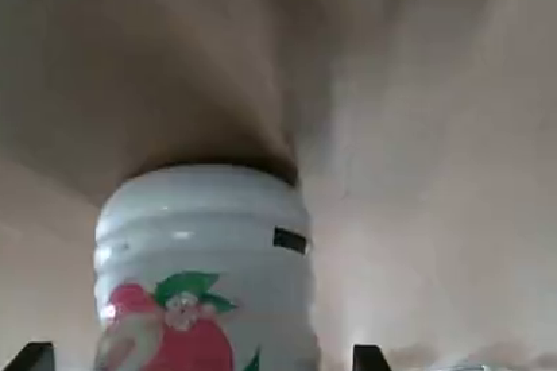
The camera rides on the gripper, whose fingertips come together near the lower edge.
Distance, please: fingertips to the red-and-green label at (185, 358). The red-and-green label at (185, 358) is 0.040 meters away.
